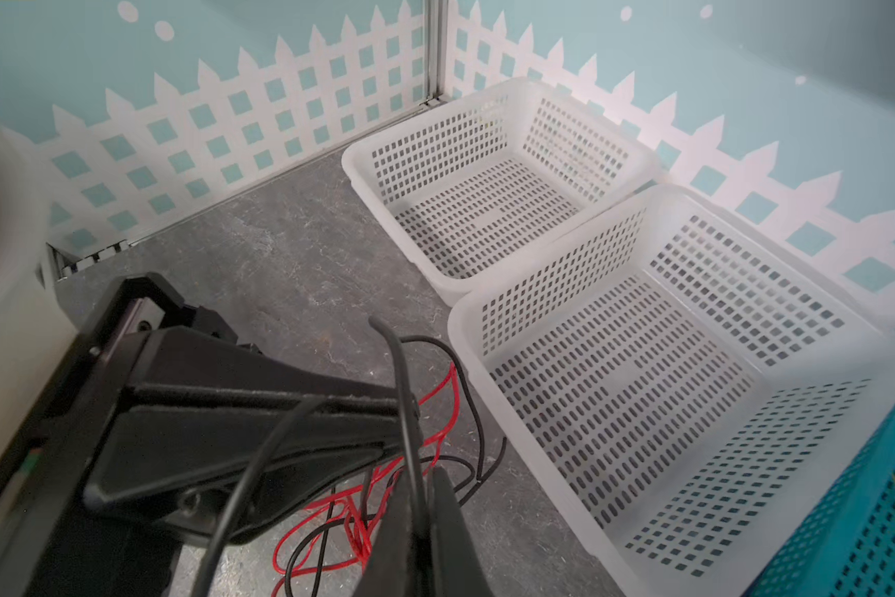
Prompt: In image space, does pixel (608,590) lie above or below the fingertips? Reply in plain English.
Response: In the image, pixel (608,590) is below the fingertips.

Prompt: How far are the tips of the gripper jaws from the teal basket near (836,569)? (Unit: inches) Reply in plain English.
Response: The separation between the fingertips and the teal basket near (836,569) measures 12.7 inches.

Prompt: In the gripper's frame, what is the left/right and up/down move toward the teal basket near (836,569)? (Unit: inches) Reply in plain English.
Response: Aligning the claw with the teal basket near (836,569) in gripper coordinates takes 10.7 inches to the right and 6.4 inches down.

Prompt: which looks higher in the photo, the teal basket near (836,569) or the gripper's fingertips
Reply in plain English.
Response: In the photo, the gripper's fingertips appear higher than the teal basket near (836,569).

